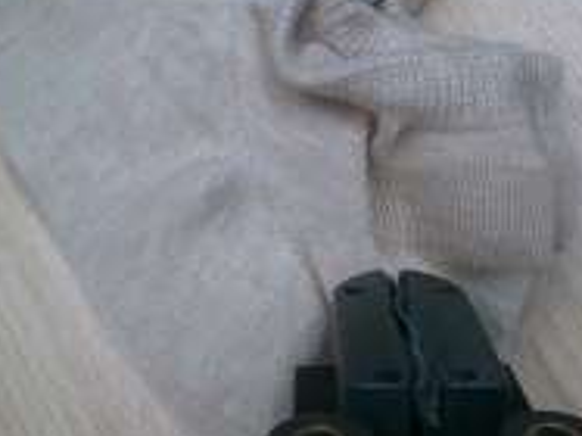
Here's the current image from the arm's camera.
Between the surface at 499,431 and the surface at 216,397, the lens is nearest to the surface at 499,431.
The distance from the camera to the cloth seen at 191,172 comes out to 11.5 centimeters.
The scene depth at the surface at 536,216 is 9.9 centimeters.
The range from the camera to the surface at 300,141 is 11.1 centimeters.
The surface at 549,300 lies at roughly 10.8 centimeters from the camera.
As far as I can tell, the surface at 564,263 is 11.0 centimeters from the camera.
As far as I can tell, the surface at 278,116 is 11.3 centimeters from the camera.
